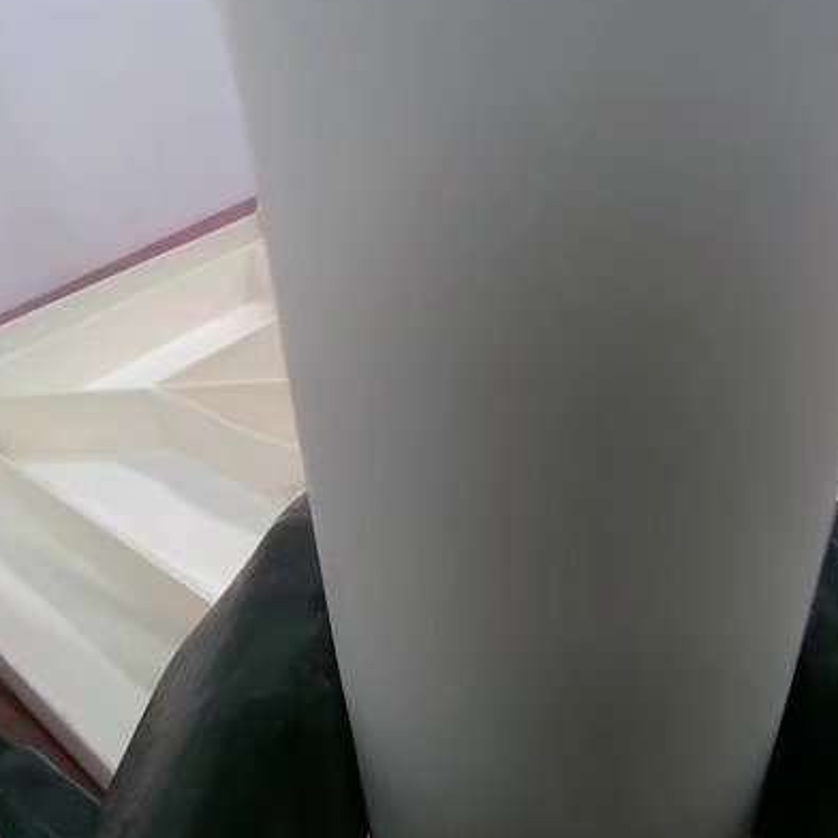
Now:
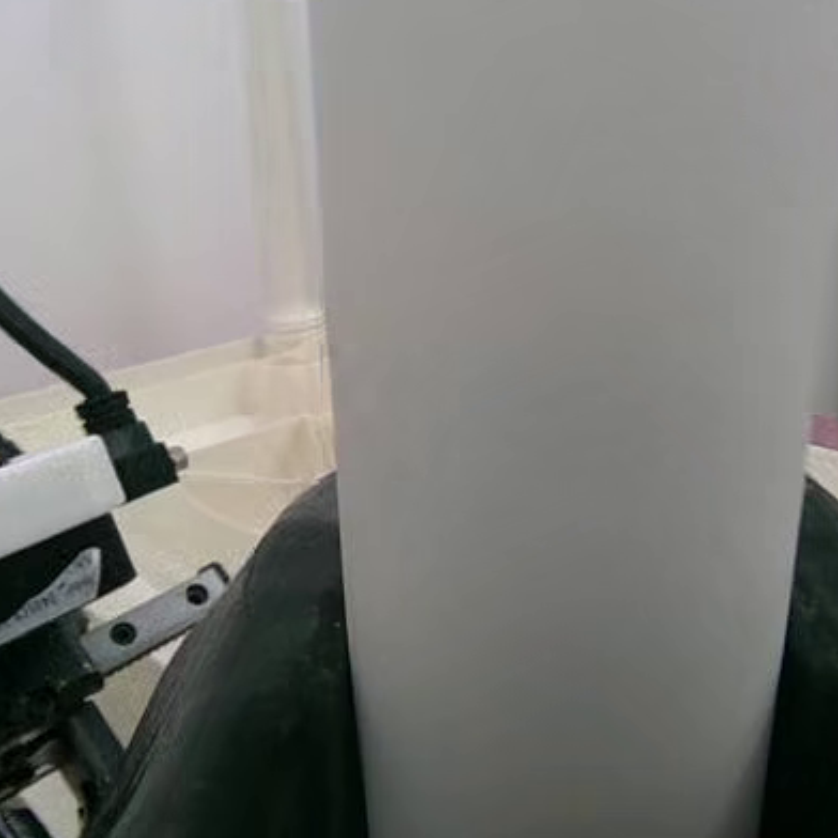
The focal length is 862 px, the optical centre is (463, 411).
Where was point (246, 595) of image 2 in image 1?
on the gripper
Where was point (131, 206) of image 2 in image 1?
[38, 164]
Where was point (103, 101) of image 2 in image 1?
out of view
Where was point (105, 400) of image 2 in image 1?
moved
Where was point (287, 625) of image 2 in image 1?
on the gripper
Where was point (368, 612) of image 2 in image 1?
on the gripper
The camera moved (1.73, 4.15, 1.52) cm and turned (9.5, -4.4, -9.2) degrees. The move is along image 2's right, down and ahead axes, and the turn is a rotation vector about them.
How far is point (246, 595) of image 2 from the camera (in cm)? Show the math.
Match in image 1: it moves with the camera, so can't triangulate
Depth by eye ≈ 6.6 cm
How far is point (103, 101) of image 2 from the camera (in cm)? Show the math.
Match in image 1: out of view, so can't triangulate
Depth by eye ≈ 62.2 cm
